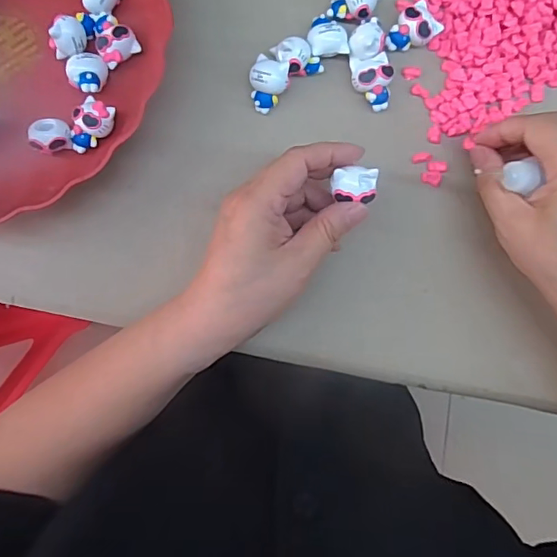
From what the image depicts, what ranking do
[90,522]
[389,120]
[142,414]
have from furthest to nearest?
1. [389,120]
2. [142,414]
3. [90,522]

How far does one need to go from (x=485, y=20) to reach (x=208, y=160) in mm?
203

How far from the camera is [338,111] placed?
32.7cm

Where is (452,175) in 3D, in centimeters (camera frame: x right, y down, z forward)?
(11.2, -7.0, 33.0)

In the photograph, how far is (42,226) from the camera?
0.990 ft

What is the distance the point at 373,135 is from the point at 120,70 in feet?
0.574

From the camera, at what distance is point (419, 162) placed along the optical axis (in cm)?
32.9

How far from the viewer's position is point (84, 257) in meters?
0.316

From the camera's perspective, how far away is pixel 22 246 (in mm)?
303

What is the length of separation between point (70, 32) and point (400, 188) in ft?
0.775

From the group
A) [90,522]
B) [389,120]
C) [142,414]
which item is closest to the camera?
[90,522]

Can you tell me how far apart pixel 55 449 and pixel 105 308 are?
0.289 feet

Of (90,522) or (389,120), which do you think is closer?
(90,522)

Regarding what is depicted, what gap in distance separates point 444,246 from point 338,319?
0.082m

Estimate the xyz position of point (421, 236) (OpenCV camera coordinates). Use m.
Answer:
(0.091, -0.030, 0.332)

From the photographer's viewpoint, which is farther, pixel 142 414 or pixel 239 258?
pixel 142 414

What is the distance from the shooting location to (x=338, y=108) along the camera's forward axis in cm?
32.7

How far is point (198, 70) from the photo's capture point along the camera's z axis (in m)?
0.309

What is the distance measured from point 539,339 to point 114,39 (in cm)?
32.4

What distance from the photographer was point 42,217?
299 mm

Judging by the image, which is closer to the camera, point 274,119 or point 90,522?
point 90,522

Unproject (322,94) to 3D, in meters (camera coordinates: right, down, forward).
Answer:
(0.029, -0.125, 0.325)

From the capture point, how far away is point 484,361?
336mm
